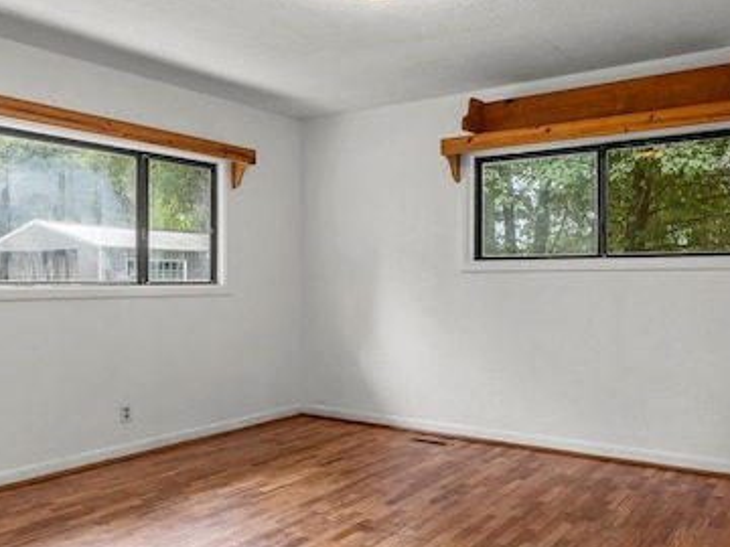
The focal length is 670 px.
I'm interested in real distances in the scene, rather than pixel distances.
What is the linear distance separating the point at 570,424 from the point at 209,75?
3498 mm

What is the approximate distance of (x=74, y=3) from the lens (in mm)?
3642

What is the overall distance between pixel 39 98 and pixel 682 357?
4278mm

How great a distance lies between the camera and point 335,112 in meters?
5.84

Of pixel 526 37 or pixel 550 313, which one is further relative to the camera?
pixel 550 313

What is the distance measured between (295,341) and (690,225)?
3436 millimetres

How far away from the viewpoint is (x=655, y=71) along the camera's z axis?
4.22 m

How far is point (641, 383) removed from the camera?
165 inches

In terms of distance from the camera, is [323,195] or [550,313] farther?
[323,195]

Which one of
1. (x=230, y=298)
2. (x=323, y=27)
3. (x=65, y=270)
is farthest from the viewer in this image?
(x=230, y=298)

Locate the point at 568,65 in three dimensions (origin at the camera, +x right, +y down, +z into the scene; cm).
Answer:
(136, -138, 439)

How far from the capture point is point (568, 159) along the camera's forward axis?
4.65m

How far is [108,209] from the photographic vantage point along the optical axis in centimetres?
482

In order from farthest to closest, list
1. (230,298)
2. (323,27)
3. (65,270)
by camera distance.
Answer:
(230,298), (65,270), (323,27)

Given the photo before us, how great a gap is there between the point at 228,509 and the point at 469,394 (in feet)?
7.02

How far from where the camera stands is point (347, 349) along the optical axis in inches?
227

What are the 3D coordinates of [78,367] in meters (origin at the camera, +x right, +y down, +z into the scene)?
(-1.82, 0.62, 4.48)

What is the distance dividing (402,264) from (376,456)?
5.35ft

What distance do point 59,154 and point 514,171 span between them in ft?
10.1

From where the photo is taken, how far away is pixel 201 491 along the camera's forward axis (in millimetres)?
3863

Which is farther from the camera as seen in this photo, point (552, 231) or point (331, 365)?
point (331, 365)

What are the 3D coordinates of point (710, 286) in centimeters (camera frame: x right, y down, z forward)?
(215, 8, 394)

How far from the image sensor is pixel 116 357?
4.69m
